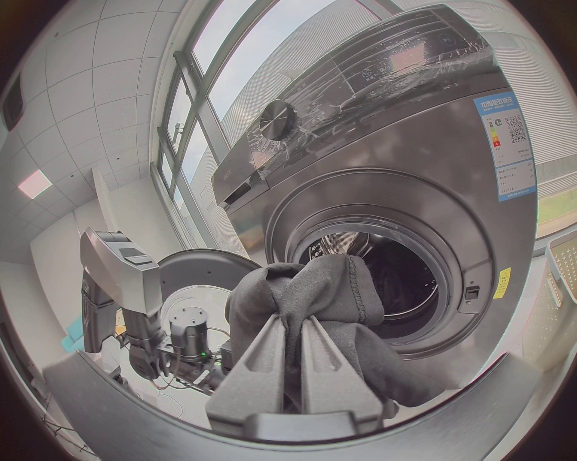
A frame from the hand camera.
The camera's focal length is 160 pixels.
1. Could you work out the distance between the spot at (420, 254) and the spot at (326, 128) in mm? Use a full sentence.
The estimated distance from the spot at (326, 128) to the spot at (420, 254) is 201 mm.
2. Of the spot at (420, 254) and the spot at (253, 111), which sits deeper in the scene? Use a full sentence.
Ranking the spot at (420, 254) and the spot at (253, 111) by depth, the farther comes out as the spot at (253, 111).
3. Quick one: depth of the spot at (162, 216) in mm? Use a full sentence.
The range from the camera to the spot at (162, 216) is 3004 mm.
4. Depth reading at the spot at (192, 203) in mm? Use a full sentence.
From the viewpoint of this photo, the spot at (192, 203) is 2308 mm away.
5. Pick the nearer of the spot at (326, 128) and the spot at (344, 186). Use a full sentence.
Of the spot at (326, 128) and the spot at (344, 186), the one in front from the camera's view is the spot at (326, 128).
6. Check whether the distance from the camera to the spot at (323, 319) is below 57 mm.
No.
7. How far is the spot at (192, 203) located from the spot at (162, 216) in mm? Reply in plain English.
Straight-line distance, the spot at (192, 203) to the spot at (162, 216): 1510 mm.
